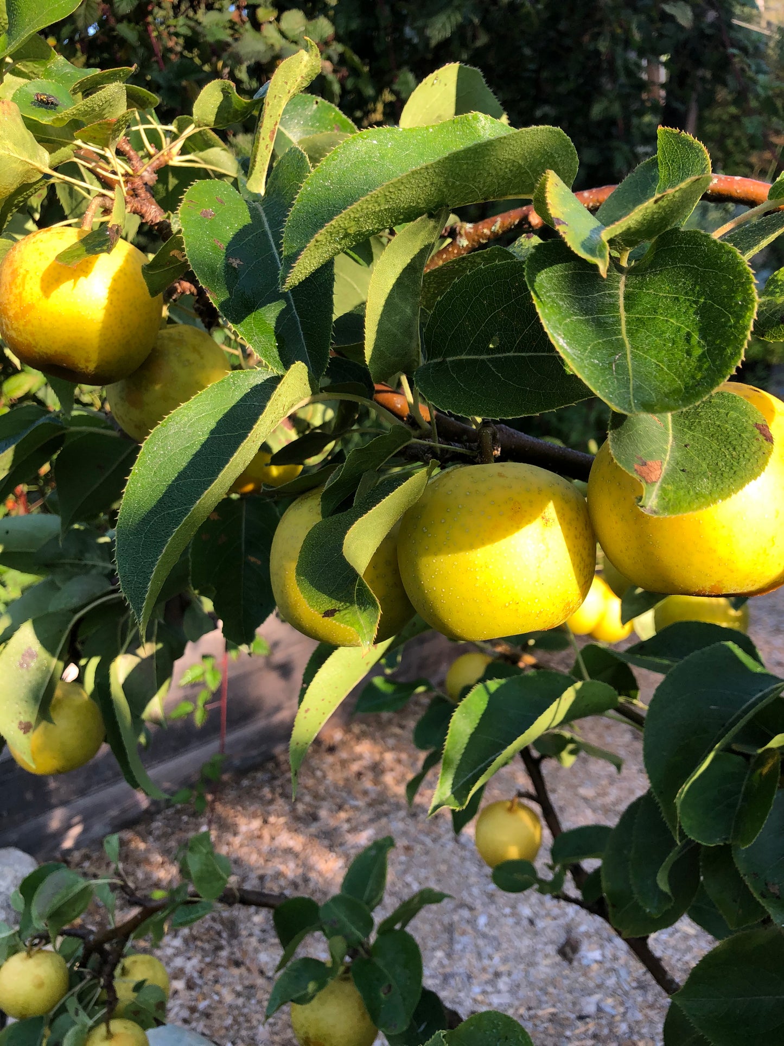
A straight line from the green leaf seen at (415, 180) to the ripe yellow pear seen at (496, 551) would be 5 in long.
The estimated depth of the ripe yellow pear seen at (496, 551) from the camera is 15 in.
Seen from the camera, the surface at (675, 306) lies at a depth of 12 in.
